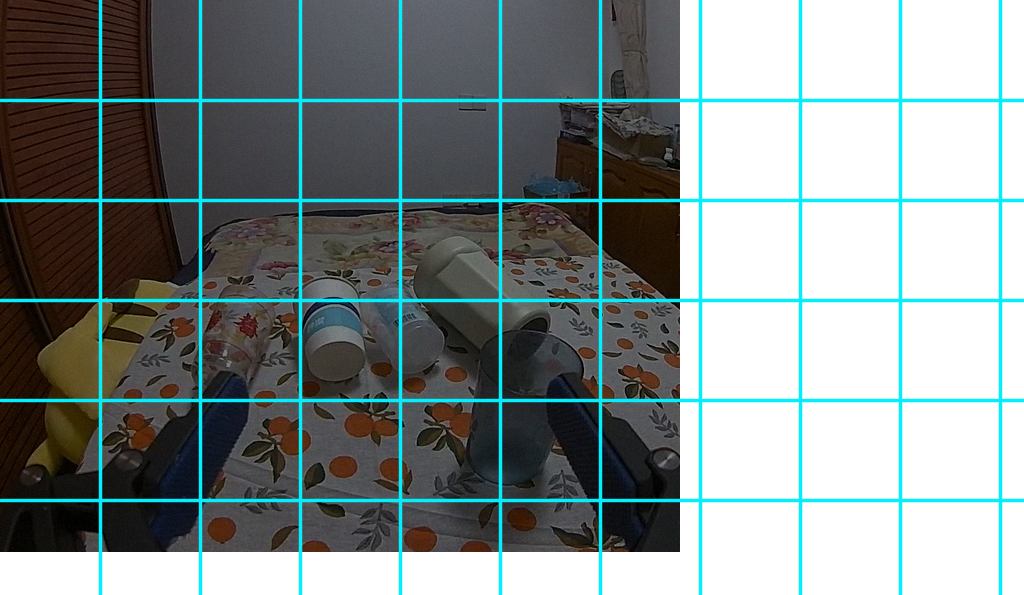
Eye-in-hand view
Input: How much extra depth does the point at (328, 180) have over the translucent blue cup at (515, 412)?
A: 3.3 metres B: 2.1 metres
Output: B
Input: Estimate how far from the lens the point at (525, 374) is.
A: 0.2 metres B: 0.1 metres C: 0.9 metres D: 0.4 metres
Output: A
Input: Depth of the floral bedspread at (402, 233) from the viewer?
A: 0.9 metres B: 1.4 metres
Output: B
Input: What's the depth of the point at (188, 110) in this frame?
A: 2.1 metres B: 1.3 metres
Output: A
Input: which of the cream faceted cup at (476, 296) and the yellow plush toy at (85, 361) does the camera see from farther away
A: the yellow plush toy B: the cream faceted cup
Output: A
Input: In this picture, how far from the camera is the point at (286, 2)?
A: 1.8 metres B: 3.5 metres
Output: A
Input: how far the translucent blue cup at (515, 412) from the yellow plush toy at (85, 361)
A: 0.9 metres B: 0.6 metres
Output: B
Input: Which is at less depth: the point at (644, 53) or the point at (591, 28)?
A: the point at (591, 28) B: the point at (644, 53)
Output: B
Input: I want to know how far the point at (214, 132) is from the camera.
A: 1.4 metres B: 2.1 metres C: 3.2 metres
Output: B
